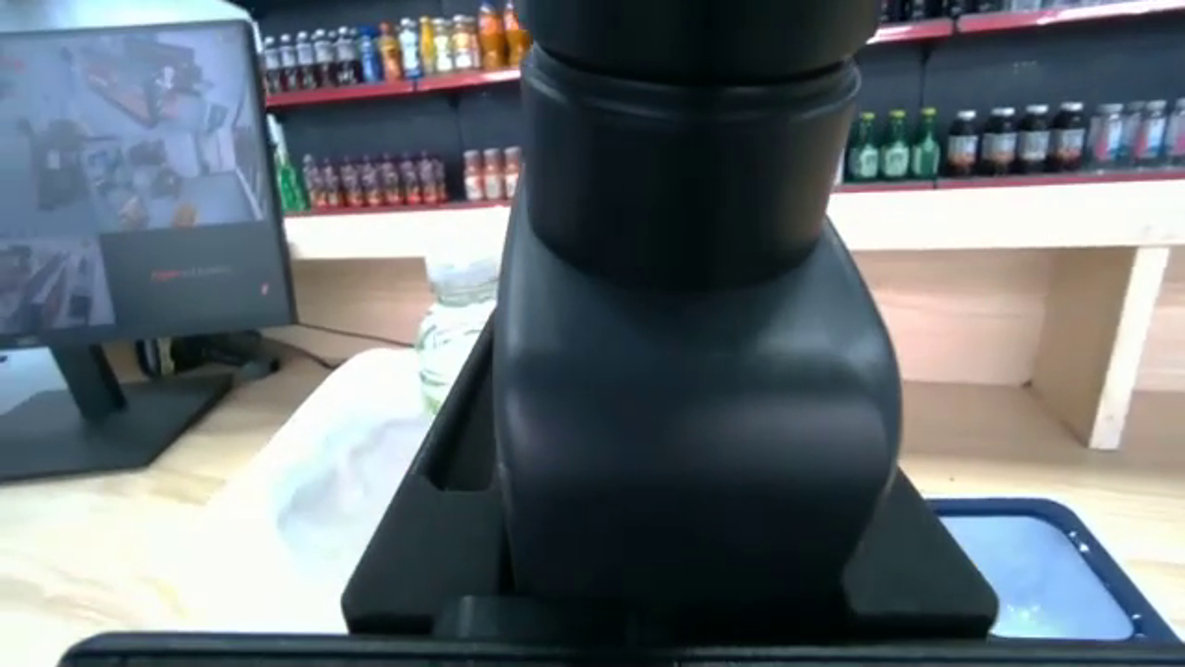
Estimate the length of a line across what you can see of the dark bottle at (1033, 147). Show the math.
Real size ≈ 20.8 cm
Endpoints: (1031, 174), (1037, 103)
Apparent size = √((1037 − 1031)² + (174 − 103)²) = 71 px
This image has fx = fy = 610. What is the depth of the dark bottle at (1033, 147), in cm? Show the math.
Distance from the camera = focal length × real size ÷ apparent size = 610 × 20.8 ÷ 71 = 178.7 cm
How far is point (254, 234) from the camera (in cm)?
53.5
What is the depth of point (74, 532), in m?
0.490
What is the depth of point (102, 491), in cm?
53.8
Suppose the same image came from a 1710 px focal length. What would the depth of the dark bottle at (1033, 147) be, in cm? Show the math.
Distance from the camera = focal length × real size ÷ apparent size = 1710 × 20.8 ÷ 71 = 501.0 cm
